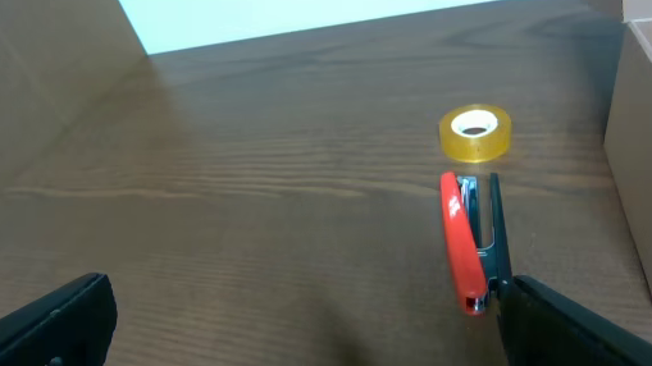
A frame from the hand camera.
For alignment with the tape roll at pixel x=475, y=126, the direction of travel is right.
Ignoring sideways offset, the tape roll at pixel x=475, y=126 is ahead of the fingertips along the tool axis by 25 cm.
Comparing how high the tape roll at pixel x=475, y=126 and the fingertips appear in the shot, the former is higher.
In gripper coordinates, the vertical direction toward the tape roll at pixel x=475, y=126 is down.
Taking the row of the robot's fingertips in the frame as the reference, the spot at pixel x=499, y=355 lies below it.
